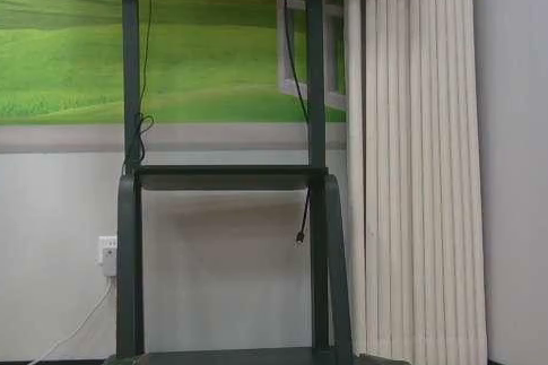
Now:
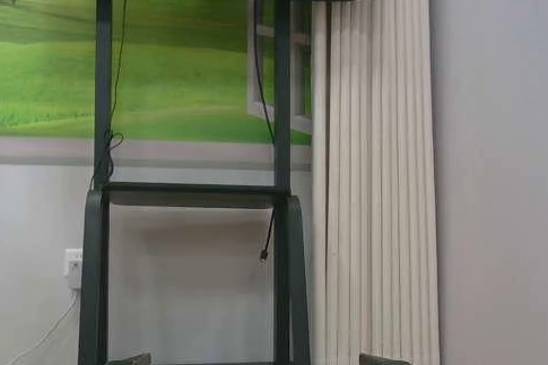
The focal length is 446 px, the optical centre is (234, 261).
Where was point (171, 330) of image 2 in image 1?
[206, 316]
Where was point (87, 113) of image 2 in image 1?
[117, 98]
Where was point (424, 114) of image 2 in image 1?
[468, 84]
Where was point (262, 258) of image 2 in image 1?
[299, 240]
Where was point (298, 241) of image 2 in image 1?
[337, 221]
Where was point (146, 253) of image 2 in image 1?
[179, 239]
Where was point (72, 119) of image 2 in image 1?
[102, 104]
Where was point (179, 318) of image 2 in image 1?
[214, 303]
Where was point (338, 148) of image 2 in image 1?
[376, 123]
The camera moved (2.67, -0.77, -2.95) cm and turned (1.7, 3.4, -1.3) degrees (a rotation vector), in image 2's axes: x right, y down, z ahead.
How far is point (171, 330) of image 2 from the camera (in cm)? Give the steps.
In image 1: (206, 316)
Lens distortion: small
Without the rotation = (206, 316) rotated by (-1.7, -3.4, 1.3) degrees = (178, 329)
Disparity in x = 178 − 171 = 7 px, too small to triangulate
Depth by eye ≈ 139.2 cm
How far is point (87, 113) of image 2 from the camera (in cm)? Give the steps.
In image 1: (117, 98)
Lens distortion: small
Without the rotation = (117, 98) rotated by (-1.7, -3.4, 1.3) degrees = (93, 107)
Disparity in x = 93 − 87 = 6 px, too small to triangulate
Depth by eye ≈ 137.0 cm
